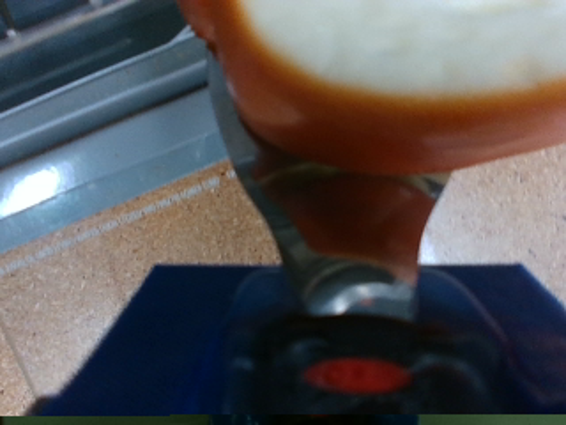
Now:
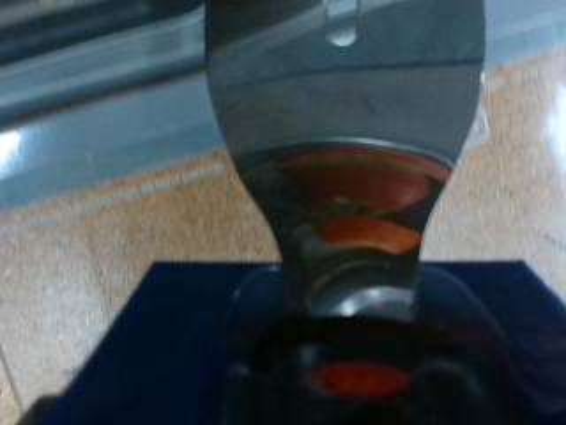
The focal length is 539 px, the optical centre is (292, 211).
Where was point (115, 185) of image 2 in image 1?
[130, 213]
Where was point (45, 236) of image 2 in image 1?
[69, 268]
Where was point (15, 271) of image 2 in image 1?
[44, 305]
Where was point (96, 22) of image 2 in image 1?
[79, 57]
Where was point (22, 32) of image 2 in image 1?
[13, 76]
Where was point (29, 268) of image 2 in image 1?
[57, 300]
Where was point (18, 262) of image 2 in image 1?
[47, 297]
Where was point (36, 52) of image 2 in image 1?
[28, 92]
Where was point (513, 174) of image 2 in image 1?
[524, 160]
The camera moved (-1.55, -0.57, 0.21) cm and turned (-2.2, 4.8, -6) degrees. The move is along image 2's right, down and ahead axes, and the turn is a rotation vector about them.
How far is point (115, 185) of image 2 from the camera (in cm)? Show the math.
Match in image 1: (130, 213)
Lens distortion: small
Without the rotation = (130, 213) rotated by (2.2, -4.8, 6) degrees = (81, 172)
Shift in x = 81 - 115 = -34 px
Pixels from centre = 81 - 292 = -211 px
Depth = (focal length * move right - pixels from centre * move ahead) / shift = (539 * (-1.55) - (-211) * 0.21) / (-34) = (-835.45 - (-44.31)) / (-34) = -791.14 / (-34) = 23.3 cm
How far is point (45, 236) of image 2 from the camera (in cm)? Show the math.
Match in image 1: (69, 268)
Lens distortion: small
Without the rotation = (69, 268) rotated by (2.2, -4.8, 6) degrees = (11, 222)
Shift in x = 11 - 45 = -34 px
Pixels from centre = 11 - 292 = -281 px
Depth = (focal length * move right - pixels from centre * move ahead) / shift = (539 * (-1.55) - (-281) * 0.21) / (-34) = (-835.45 - (-59.01)) / (-34) = -776.44 / (-34) = 22.8 cm
